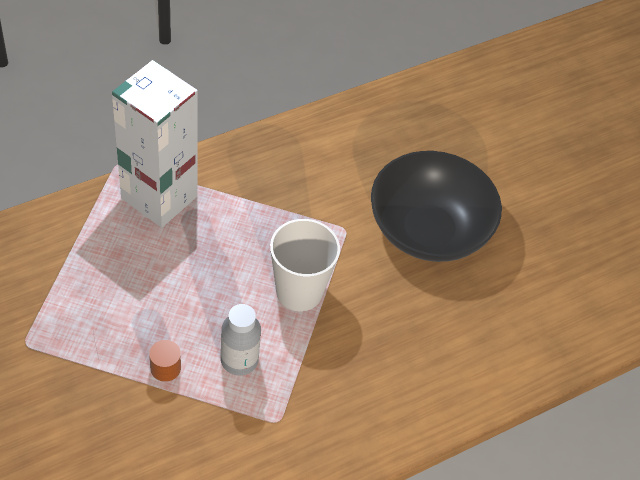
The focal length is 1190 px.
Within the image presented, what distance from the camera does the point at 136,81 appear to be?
4.451 ft

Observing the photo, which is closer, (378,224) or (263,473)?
(263,473)

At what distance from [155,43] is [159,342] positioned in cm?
158.4

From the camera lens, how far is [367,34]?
2.890 m

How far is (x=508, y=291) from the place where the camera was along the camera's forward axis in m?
1.481

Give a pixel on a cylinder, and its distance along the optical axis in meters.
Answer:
(165, 360), 1.343 meters

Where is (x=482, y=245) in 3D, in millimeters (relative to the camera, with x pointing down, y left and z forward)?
(7, -198, 1450)

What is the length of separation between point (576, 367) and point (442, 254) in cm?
21.0

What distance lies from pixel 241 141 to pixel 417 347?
0.377 meters

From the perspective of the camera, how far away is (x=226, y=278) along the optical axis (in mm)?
1454

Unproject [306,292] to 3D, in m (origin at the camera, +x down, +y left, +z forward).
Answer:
(0.061, 0.016, 1.390)

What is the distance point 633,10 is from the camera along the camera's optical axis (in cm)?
179.5

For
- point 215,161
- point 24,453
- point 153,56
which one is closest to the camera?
point 24,453

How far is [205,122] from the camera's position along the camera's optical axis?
2.686m

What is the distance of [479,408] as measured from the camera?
138.3cm

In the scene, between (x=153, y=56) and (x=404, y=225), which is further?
(x=153, y=56)

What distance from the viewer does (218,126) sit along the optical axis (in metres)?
2.683

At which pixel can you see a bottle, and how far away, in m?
(240, 340), 1.320 m

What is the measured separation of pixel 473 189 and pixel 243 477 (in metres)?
0.486
